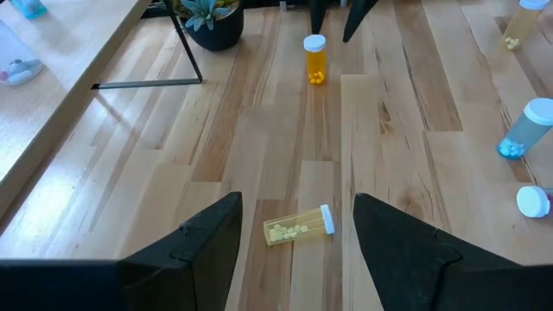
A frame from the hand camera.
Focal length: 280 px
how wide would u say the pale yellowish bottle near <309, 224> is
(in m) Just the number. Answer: 0.024
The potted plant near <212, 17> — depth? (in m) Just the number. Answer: 0.397
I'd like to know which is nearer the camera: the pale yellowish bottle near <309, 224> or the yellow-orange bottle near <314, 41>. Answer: pale yellowish bottle
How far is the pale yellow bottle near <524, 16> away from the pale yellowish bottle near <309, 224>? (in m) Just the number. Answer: 0.369
